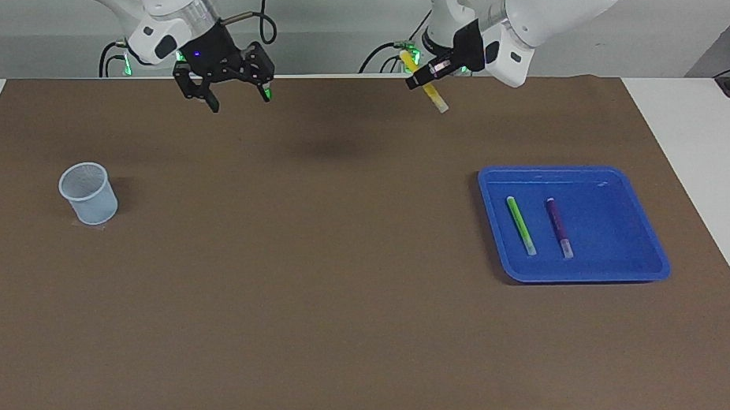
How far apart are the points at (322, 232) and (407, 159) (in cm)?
27.6
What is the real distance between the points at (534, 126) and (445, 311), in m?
0.540
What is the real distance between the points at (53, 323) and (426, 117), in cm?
90.6
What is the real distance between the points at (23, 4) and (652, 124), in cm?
200.6
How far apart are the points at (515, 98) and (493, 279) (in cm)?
50.3
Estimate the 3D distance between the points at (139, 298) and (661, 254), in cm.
101.3
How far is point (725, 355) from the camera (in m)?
0.865
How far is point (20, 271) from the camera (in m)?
0.928
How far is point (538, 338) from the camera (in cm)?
86.8
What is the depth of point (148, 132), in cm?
113.3
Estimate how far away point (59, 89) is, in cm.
120.7
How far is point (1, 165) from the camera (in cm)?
107.1
